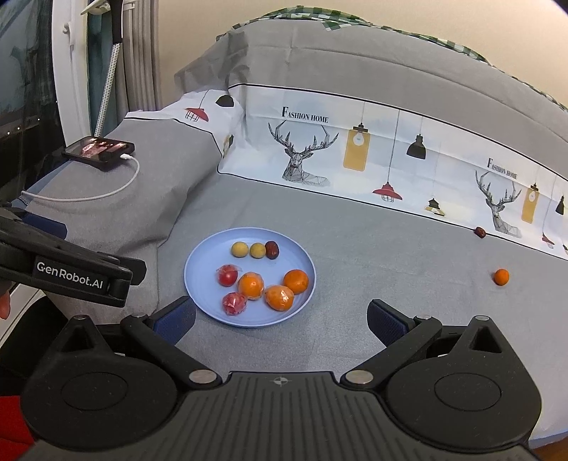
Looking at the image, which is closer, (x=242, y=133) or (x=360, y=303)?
(x=360, y=303)

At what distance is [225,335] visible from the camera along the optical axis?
0.329 meters

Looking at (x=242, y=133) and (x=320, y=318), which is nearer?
(x=320, y=318)

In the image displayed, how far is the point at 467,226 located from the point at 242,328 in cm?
59.7

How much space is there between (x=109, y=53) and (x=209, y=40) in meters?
0.382

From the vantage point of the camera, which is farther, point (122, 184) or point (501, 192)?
point (501, 192)

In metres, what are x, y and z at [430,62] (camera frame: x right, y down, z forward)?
(0.400, -0.472, 0.517)

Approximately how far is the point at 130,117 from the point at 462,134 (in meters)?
0.854

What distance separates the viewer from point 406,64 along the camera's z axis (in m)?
0.539

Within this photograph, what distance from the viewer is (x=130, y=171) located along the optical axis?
36.4 centimetres

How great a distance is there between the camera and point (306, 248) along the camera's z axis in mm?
475

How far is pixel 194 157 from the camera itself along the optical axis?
1.630ft

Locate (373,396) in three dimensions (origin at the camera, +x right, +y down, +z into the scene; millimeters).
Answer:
(20, 36, 49)

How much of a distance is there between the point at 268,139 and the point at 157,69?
2.164ft

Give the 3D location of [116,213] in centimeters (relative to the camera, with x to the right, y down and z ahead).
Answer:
(-23.7, -3.5, 32.9)

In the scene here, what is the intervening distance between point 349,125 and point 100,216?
0.619 metres

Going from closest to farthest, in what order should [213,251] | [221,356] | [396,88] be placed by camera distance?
1. [221,356]
2. [213,251]
3. [396,88]

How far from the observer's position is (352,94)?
2.019 ft

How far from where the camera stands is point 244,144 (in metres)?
0.721

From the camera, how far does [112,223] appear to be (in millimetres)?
320

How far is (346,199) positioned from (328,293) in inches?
11.25

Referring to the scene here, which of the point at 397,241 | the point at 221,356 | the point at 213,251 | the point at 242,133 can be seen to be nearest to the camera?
the point at 221,356

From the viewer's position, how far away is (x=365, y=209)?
0.585m
